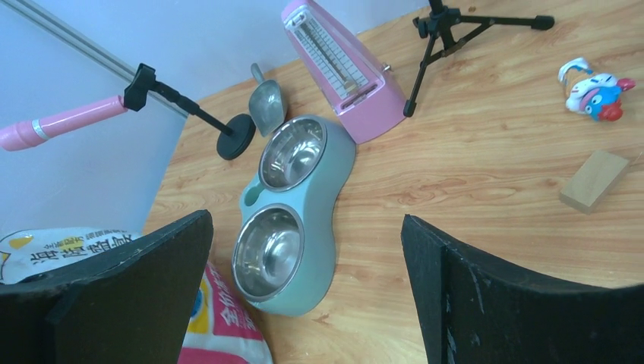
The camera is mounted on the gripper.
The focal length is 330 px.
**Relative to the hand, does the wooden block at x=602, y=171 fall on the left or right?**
Right.

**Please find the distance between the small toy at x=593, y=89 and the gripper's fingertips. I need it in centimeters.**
31.4 centimeters away.

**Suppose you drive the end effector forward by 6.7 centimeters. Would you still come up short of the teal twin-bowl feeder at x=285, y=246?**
Yes.

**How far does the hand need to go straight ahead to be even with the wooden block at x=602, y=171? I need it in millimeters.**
The wooden block at x=602, y=171: 102 millimeters.

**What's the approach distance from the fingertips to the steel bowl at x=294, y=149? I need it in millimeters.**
296 millimeters forward.

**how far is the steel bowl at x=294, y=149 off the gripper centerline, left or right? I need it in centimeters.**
Looks like 3.5 centimeters left.

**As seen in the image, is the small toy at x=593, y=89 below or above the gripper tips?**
In the image, the small toy at x=593, y=89 is above the gripper tips.

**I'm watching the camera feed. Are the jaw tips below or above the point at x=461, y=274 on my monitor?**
The jaw tips appear above the point at x=461, y=274 in the photo.

